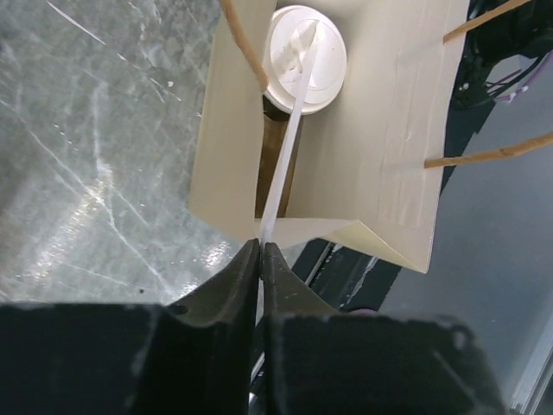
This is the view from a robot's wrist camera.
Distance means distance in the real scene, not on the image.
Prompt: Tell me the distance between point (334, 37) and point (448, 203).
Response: About 36.0 centimetres.

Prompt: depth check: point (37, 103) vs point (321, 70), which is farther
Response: Point (37, 103).

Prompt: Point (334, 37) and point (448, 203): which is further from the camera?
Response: Point (448, 203).

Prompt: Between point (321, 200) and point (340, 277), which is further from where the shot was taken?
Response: Point (340, 277).

